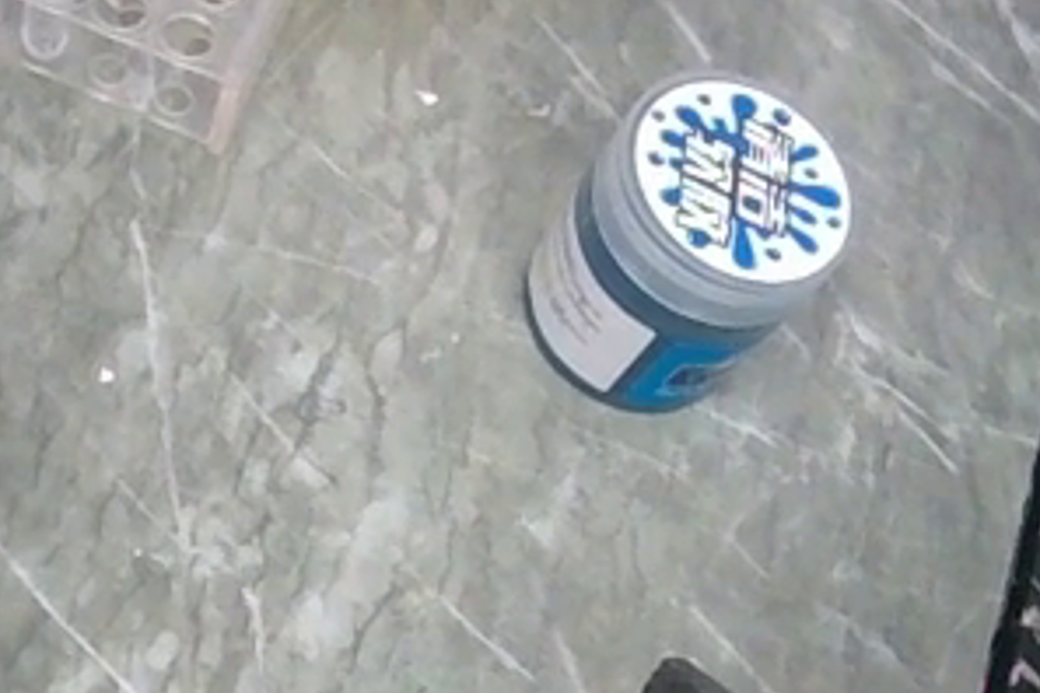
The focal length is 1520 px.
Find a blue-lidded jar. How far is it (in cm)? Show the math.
Position in the image: (698, 236)
Opposite edges: (588, 389), (794, 106)
Apparent size = √((794 − 588)² + (389 − 106)²) = 350 px
Real size ≈ 8.9 cm
Distance from the camera = focal length × real size / apparent size = 1520 × 8.9 / 350 = 38.7 cm
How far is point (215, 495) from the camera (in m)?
0.38
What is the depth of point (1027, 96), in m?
0.51
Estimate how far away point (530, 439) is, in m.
0.41
